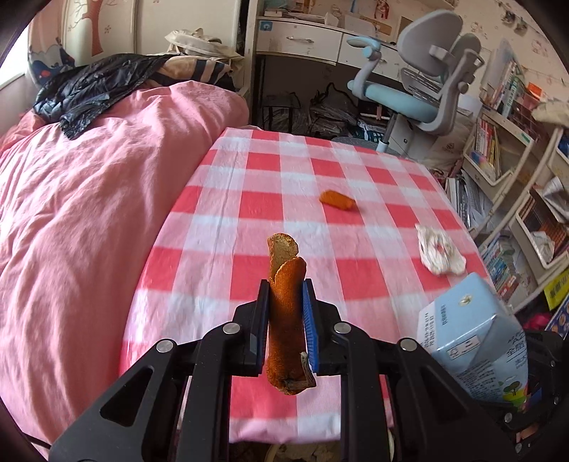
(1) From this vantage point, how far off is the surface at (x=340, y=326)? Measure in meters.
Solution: I'd estimate 0.077 meters.
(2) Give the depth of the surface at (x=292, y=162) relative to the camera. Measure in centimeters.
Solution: Roughly 36.7 centimeters.
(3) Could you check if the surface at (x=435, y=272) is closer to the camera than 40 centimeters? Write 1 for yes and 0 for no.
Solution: 1
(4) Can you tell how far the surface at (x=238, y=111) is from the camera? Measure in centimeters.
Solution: 51.4 centimeters.
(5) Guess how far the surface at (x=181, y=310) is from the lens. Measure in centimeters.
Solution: 17.3 centimeters, roughly.
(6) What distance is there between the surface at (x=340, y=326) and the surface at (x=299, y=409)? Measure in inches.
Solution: They're about 4.6 inches apart.
